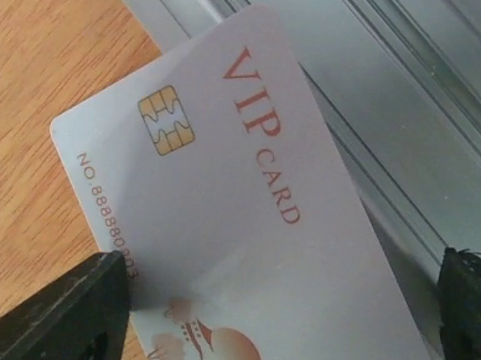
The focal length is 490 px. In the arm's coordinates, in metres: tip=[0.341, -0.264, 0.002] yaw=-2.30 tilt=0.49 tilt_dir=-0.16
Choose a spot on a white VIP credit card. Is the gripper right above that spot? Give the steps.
White VIP credit card: pixel (203, 165)
Spot straight below the gripper: (279, 290)
Offset right in the image ≈ -0.010 m
Offset up in the image ≈ 0.026 m
Image right, in the arm's axes = (cos(yaw), sin(yaw)) = (cos(-2.30), sin(-2.30)) = (-0.666, -0.746)
Image up, in the arm's axes = (-sin(yaw), cos(yaw)) = (0.746, -0.666)
Move = offset right * image right + offset up * image up = -0.010 * (-0.666, -0.746) + 0.026 * (0.746, -0.666) = (0.026, -0.010) m
New position = tip + move = (0.341, -0.264) + (0.026, -0.010) = (0.367, -0.274) m
Distance to move = sqrt(0.026^2 + (-0.010)^2) = 0.028 m
Lined up (within 0.02 m)? 0.028 >= 0.02, so no
